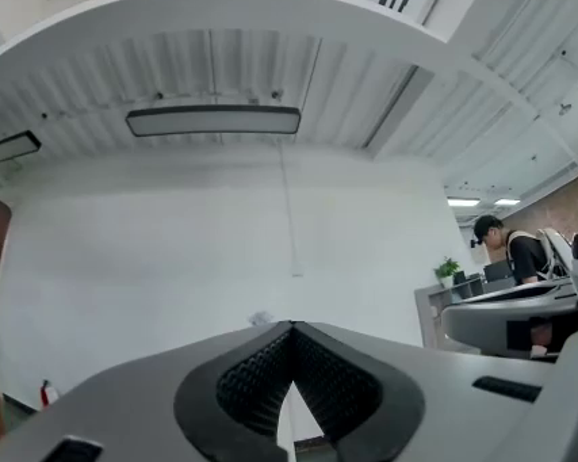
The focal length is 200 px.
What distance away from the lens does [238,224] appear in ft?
5.224

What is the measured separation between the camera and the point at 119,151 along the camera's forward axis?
1.657 meters

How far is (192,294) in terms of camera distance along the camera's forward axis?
135.0cm

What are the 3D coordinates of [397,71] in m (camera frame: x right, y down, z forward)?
(0.861, -1.261, 1.233)

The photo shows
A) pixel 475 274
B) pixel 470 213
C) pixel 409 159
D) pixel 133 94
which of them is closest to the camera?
pixel 133 94

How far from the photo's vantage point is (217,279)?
1416 mm

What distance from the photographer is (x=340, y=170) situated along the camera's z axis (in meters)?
1.961

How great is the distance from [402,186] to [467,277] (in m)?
1.193

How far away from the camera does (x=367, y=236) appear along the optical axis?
1730 mm

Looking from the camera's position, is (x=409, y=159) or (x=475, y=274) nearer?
(x=475, y=274)

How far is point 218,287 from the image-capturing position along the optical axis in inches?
55.02

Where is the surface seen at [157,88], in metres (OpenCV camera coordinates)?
(-1.014, -1.077, 1.199)

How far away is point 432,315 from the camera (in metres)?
1.430

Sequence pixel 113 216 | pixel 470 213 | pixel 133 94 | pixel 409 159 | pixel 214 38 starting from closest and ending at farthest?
pixel 214 38 → pixel 133 94 → pixel 113 216 → pixel 409 159 → pixel 470 213

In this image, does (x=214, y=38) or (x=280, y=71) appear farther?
(x=280, y=71)

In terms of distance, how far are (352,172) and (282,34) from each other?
4.543ft

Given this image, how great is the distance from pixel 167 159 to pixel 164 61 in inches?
35.15

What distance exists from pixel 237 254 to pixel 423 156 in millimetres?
2608

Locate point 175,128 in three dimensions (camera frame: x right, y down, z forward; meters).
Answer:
(-0.786, -0.700, 1.200)

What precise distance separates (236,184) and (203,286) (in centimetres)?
88.2

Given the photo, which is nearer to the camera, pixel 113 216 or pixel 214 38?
pixel 214 38

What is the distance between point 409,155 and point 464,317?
9.147ft

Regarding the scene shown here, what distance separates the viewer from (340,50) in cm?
110.5
